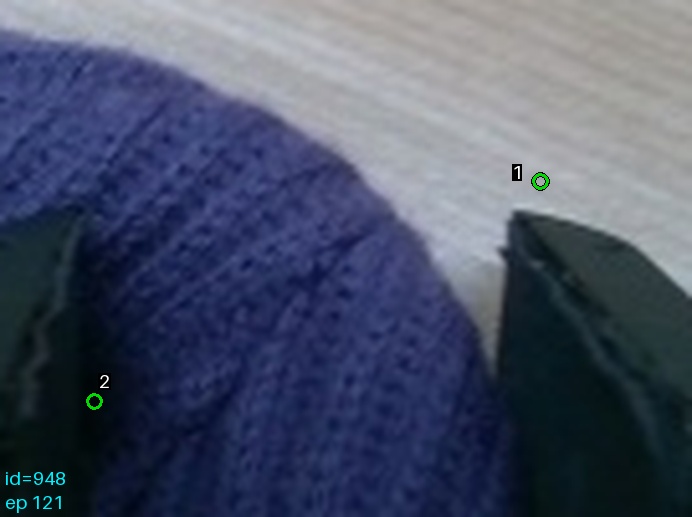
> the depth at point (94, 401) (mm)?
96
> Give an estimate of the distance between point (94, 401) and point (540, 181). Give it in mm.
53
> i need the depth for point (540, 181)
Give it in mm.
121
